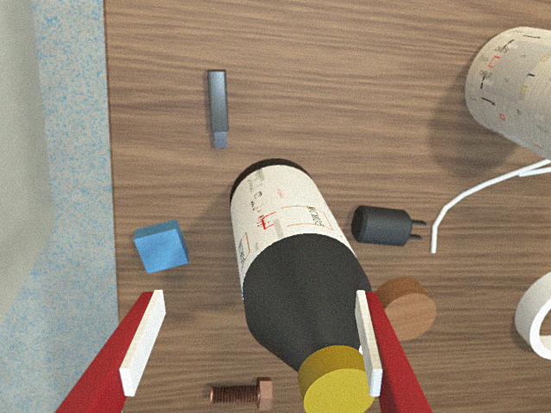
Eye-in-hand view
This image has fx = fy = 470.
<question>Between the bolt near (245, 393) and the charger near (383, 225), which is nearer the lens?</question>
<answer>charger</answer>
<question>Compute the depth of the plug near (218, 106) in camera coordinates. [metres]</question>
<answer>0.310</answer>
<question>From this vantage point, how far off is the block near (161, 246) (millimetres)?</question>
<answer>342</answer>
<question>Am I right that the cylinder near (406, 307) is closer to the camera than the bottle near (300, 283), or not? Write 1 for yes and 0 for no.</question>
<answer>0</answer>
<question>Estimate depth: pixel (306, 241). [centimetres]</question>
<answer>23.3</answer>
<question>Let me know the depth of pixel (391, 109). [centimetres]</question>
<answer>33.8</answer>
